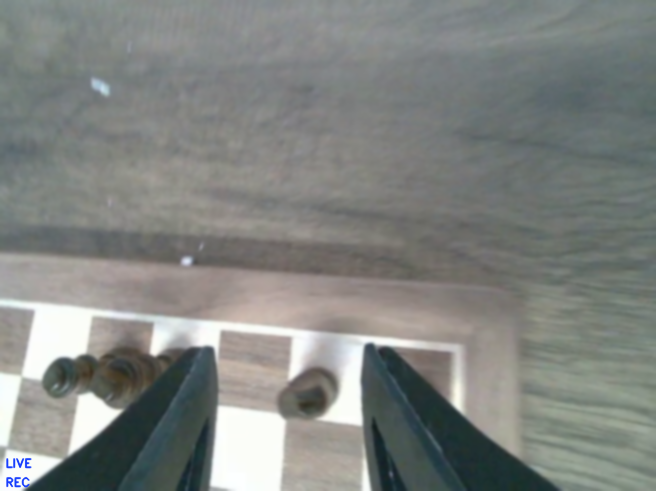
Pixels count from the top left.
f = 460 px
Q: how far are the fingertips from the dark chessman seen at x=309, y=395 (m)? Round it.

It measures 0.05 metres.

